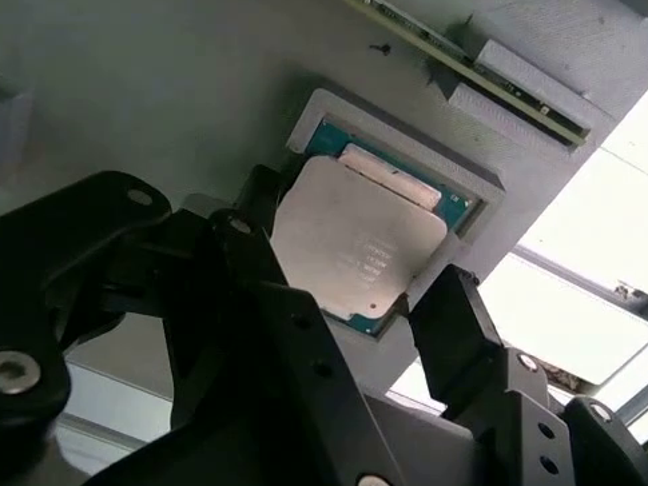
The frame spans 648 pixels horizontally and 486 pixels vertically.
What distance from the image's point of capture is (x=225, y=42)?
5.35 inches

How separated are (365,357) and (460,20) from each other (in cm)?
10.4

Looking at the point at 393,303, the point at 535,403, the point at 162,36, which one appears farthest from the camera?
the point at 393,303

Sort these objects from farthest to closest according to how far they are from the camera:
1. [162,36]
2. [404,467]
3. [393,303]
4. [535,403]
1. [393,303]
2. [162,36]
3. [535,403]
4. [404,467]

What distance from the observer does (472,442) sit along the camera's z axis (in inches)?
3.53

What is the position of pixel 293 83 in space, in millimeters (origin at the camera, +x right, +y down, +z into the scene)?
(-8, -42, 140)

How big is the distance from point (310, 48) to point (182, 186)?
54 millimetres

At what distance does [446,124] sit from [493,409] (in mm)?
76

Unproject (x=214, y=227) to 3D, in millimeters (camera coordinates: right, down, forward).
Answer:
(-23, -3, 109)

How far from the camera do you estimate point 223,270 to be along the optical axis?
99 millimetres

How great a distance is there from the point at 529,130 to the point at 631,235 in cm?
7.0

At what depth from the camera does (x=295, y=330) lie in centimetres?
8.4

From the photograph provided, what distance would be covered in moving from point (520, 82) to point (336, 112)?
43 mm

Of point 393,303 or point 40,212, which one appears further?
point 393,303

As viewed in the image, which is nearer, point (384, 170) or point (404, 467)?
point (404, 467)

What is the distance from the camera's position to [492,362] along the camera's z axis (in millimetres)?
119

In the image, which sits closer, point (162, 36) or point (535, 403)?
point (535, 403)

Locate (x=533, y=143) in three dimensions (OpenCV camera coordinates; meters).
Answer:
(0.048, -0.023, 0.122)

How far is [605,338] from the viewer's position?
0.601 feet

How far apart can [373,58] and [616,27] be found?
5.9 centimetres

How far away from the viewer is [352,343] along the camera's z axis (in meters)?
0.169

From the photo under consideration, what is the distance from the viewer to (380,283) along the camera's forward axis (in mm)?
152

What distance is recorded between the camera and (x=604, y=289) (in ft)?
0.574
